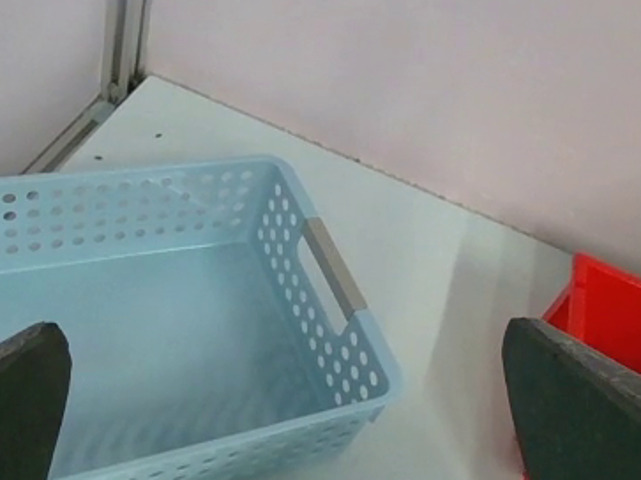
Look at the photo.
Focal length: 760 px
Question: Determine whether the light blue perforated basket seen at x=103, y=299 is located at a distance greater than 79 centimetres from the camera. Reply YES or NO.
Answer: NO.

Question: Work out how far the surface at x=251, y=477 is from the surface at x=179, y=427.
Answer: 5.7 centimetres.

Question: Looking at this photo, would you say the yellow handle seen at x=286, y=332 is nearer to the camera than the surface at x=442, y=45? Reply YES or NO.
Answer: No yellow handle in view, so I can't say.

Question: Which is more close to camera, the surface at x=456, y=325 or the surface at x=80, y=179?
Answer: The surface at x=80, y=179.

